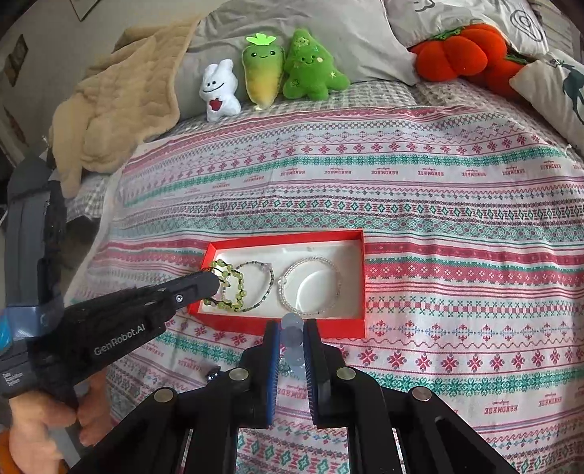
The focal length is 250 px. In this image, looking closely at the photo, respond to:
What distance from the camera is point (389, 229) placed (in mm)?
285

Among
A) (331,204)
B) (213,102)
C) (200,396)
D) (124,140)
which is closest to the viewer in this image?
(200,396)

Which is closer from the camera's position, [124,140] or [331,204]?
[331,204]

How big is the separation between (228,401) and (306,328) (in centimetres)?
5.4

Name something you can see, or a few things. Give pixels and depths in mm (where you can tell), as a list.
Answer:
- dark green bead bracelet [270, 287]
- clear bead bracelet [327, 263]
- orange plush pumpkin [459, 51]
- red box [361, 279]: 219 mm
- beige blanket [120, 103]: 693 mm
- pale blue bead bracelet [293, 339]

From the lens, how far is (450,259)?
236 mm

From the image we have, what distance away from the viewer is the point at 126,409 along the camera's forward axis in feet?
0.700

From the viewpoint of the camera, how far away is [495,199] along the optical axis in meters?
0.257

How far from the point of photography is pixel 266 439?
0.580 ft

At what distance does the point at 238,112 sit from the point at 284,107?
13.9cm

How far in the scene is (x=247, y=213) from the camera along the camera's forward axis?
35.6 cm

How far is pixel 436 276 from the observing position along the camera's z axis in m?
0.229

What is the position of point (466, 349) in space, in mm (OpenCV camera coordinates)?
(171, 103, 176)

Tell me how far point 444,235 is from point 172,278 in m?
0.373

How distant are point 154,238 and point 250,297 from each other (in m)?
0.270

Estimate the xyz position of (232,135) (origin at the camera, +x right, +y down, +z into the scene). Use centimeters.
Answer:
(-12.3, -21.6, 47.7)

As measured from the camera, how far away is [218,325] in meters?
0.252

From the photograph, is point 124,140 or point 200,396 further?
point 124,140
